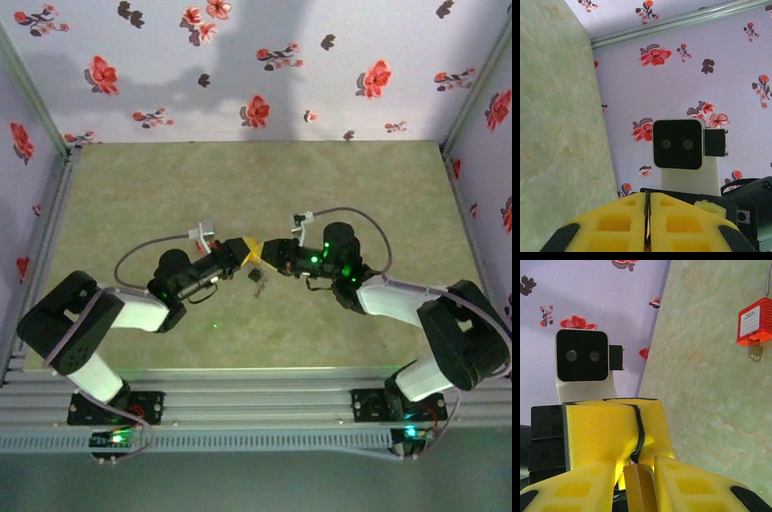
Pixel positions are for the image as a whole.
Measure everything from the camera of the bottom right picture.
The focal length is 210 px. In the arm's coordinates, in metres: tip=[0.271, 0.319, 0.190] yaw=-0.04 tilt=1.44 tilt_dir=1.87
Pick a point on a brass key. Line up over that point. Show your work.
Brass key: pixel (640, 487)
Spot straight below the gripper: (633, 466)
Offset right in the image ≈ 0.009 m
Offset up in the image ≈ -0.012 m
Image right, in the arm's axes = (cos(yaw), sin(yaw)) = (cos(-0.04), sin(-0.04)) = (0.999, -0.040)
Image up, in the arm's axes = (-sin(yaw), cos(yaw)) = (0.040, 0.999)
Move = offset right × image right + offset up × image up = 0.009 × (0.999, -0.040) + (-0.012) × (0.040, 0.999) = (0.009, -0.012) m
Target = tip + move = (0.271, 0.319) + (0.009, -0.012) = (0.280, 0.307) m
Distance to move = √(0.009² + (-0.012)²) = 0.015 m
Lined up before moving (within 0.02 m)? 0.015 < 0.02, so yes
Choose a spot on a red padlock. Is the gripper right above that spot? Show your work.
Red padlock: pixel (758, 322)
Spot straight below the gripper: (633, 466)
Offset right in the image ≈ 0.028 m
Offset up in the image ≈ 0.175 m
Image right, in the arm's axes = (cos(yaw), sin(yaw)) = (cos(-0.04), sin(-0.04)) = (0.999, -0.040)
Image up, in the arm's axes = (-sin(yaw), cos(yaw)) = (0.040, 0.999)
Move = offset right × image right + offset up × image up = 0.028 × (0.999, -0.040) + 0.175 × (0.040, 0.999) = (0.035, 0.174) m
Target = tip + move = (0.271, 0.319) + (0.035, 0.174) = (0.306, 0.493) m
Distance to move = √(0.035² + 0.174²) = 0.177 m
Lined up (within 0.02 m)? 0.177 ≥ 0.02, so no
